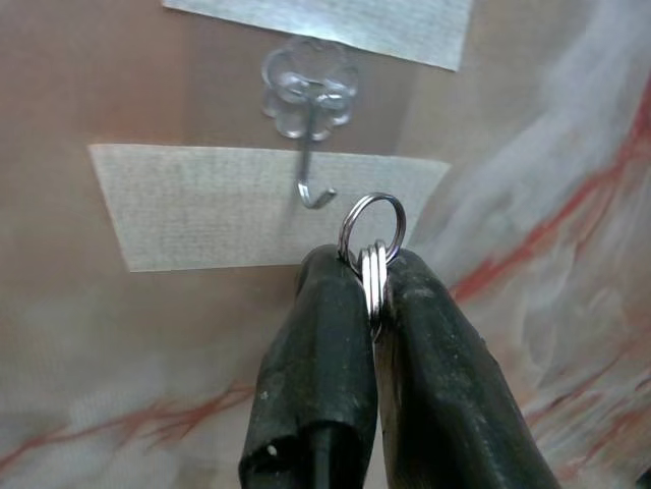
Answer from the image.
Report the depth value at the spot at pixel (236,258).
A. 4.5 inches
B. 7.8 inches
A.
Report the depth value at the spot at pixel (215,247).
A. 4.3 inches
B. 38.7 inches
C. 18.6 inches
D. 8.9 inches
A.
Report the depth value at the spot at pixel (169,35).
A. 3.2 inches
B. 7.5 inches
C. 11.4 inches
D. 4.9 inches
A.
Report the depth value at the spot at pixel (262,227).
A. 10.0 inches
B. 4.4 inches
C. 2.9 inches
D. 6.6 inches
B.
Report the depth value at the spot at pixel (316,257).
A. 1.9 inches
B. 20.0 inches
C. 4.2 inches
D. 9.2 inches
C.
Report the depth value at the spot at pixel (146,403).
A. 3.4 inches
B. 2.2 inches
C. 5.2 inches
C.
